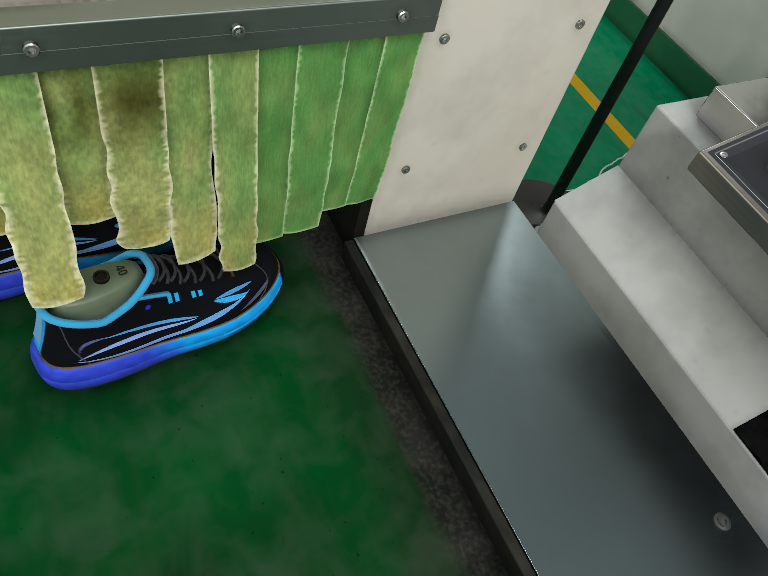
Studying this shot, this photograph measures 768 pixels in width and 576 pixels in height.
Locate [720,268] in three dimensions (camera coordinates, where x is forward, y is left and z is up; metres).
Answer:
(0.818, -0.411, 0.024)

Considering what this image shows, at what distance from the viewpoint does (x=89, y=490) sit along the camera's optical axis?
1.941 ft

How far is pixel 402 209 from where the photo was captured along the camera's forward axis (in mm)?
784

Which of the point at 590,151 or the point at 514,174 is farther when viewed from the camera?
the point at 590,151

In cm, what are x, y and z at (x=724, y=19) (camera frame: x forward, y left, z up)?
(243.0, -123.6, 97.5)

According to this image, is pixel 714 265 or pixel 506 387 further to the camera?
pixel 714 265

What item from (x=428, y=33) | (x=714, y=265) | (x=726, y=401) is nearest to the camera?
(x=428, y=33)

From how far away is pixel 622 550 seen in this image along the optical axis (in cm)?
61.9

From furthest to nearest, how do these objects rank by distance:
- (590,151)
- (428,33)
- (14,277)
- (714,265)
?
(590,151) → (714,265) → (14,277) → (428,33)

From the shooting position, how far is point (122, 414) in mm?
638

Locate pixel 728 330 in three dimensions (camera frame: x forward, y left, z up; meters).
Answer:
(0.796, -0.410, -0.051)

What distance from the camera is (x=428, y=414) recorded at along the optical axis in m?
0.69

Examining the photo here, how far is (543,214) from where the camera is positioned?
200.3 centimetres

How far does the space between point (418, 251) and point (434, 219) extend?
0.06 meters

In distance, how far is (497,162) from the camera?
2.600 feet

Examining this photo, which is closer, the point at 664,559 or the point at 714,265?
the point at 664,559

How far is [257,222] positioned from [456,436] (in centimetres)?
29.2

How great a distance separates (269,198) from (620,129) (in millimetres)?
2062

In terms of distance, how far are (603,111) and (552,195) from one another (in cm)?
31.4

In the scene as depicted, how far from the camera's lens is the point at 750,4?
7.651ft

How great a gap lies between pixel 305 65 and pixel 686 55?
2496 mm

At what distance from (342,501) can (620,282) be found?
457 millimetres

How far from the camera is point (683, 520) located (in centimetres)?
65.0
